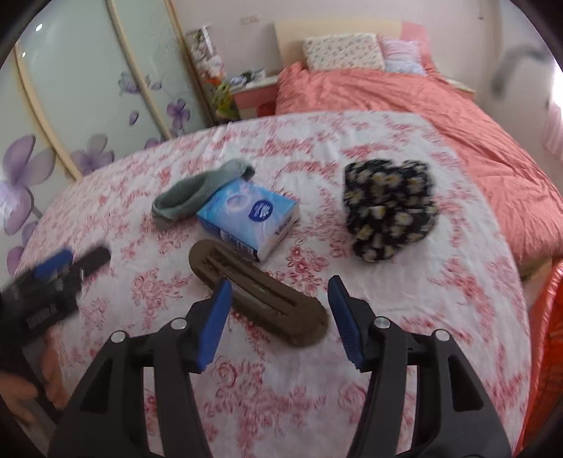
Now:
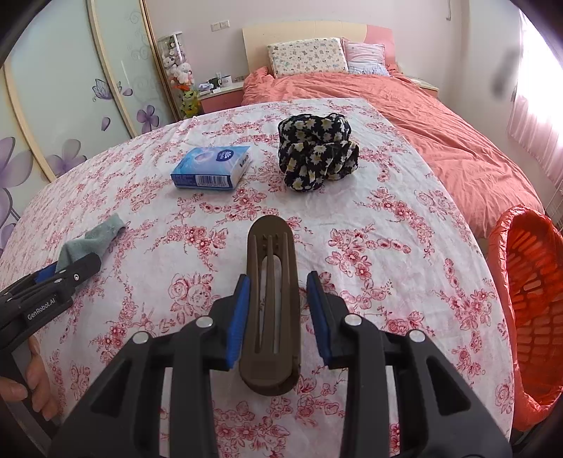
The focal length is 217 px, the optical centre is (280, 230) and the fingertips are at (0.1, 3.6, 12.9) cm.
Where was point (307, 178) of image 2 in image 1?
[382, 251]
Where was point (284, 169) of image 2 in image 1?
[352, 230]
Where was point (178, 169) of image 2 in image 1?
[205, 211]
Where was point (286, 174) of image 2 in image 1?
[355, 239]
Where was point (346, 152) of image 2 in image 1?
[428, 221]
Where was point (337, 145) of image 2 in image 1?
[423, 214]
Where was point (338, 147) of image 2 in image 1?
[424, 216]
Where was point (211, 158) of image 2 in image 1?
[245, 209]
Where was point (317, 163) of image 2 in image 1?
[398, 236]
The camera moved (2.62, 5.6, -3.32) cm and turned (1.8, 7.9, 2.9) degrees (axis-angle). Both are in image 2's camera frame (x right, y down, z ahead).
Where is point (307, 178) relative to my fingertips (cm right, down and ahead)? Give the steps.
Same point in image 1: (382, 251)
Lens distortion: small
With the camera's turn undone = (382, 251) rotated by (-1.8, -7.9, -2.9) degrees = (349, 252)
Parallax in y = 252 - 178 = 74 px
Pixels from centre = 252 - 230 = 22 px
Depth = (focal length * move down - pixels from centre * move ahead) / parallax = (217 * 5.6 - 22 * (-3.32)) / 74 = (1215.2 - (-73.04)) / 74 = 1288.24 / 74 = 17.4 cm
Right of the camera ≈ 2.3 cm
Down from the camera ≈ -4.3 cm
Offset = (right, down, depth) - fingertips = (2.3, -4.3, 17.4) - (0.1, 3.6, 12.9) = (2.2, -7.9, 4.5) cm
Between the fingers? no
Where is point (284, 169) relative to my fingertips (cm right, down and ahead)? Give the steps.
Same point in image 1: (352, 230)
Lens distortion: small
With the camera's turn undone = (352, 230) rotated by (-1.8, -7.9, -2.9) degrees = (320, 234)
Parallax in y = 234 - 169 = 65 px
Pixels from centre = 234 - 230 = 4 px
Depth = (focal length * move down - pixels from centre * move ahead) / parallax = (217 * 5.6 - 4 * (-3.32)) / 65 = (1215.2 - (-13.28)) / 65 = 1228.48 / 65 = 18.9 cm
Right of the camera ≈ 0.4 cm
Down from the camera ≈ -5.5 cm
Offset = (right, down, depth) - fingertips = (0.4, -5.5, 18.9) - (0.1, 3.6, 12.9) = (0.3, -9.1, 6.0) cm
Between the fingers? no
